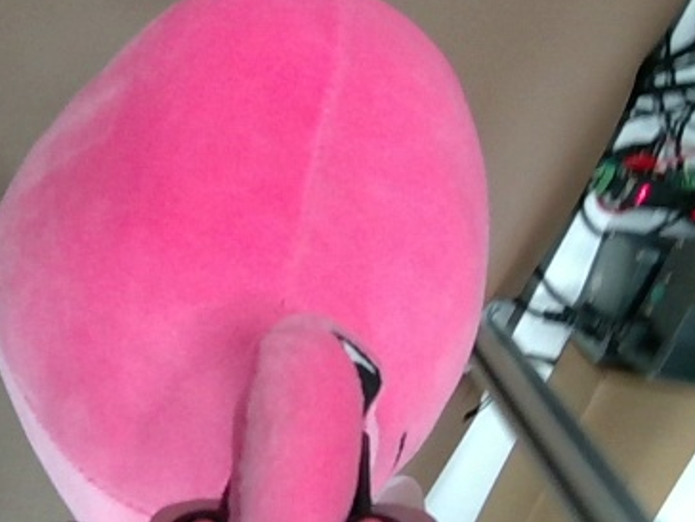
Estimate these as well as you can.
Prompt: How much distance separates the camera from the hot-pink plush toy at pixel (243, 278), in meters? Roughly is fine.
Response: Close to 0.16 m.

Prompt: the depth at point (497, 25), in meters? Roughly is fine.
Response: Roughly 0.57 m from the viewpoint.

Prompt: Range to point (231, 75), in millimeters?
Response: Close to 177 mm.

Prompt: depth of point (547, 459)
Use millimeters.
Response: Maybe 560 mm.

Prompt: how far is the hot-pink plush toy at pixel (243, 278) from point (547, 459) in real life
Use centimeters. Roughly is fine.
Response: Just about 46 cm.

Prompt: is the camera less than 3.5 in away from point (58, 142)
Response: No.

